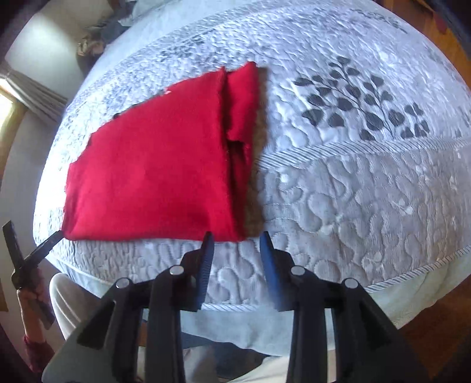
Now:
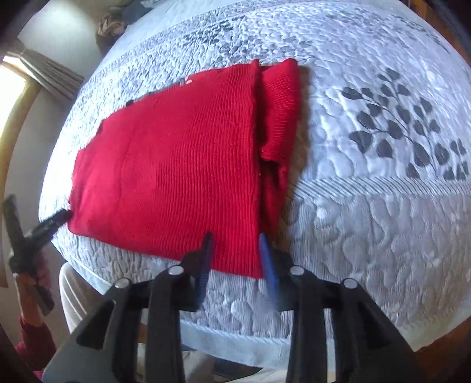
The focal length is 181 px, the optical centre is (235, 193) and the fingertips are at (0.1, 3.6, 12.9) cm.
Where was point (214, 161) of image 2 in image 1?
[191, 152]
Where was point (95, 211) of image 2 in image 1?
[90, 214]
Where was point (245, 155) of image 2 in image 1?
[215, 142]
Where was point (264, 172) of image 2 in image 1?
[232, 152]
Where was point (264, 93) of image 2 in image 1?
[230, 92]
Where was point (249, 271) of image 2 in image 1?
[228, 236]
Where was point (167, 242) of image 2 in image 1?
[156, 226]
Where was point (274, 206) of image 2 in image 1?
[242, 177]
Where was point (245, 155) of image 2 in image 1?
[215, 141]
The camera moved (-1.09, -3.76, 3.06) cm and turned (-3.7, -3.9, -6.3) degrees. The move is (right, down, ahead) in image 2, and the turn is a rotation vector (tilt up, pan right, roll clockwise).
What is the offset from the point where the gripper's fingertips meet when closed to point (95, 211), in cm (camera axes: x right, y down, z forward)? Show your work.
In image 1: (90, 214)
Lens distortion: too large to triangulate
Depth ≈ 23.9 cm
Right of the camera ≈ -24.0 cm
Down from the camera ≈ 2.9 cm
Offset = (right, down, depth) − fingertips = (-24.0, 2.9, 23.9) − (0.1, 3.6, 12.9) = (-24.1, -0.7, 11.0) cm
Would closing now pinch that exact spot? no
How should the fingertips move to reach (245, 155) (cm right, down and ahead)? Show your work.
In image 1: (215, 142)
Lens distortion: too large to triangulate
Depth ≈ 15.5 cm
Right of the camera = (x − centre x) × depth / focal length = (245 − 235) × 15.5 / 181 = 0.9 cm
Down from the camera = (y − centre y) × depth / focal length = (155 − 193) × 15.5 / 181 = -3.3 cm
Offset = (right, down, depth) − fingertips = (0.9, -3.3, 15.5) − (0.1, 3.6, 12.9) = (0.8, -6.9, 2.6) cm
Would closing now pinch that exact spot? no
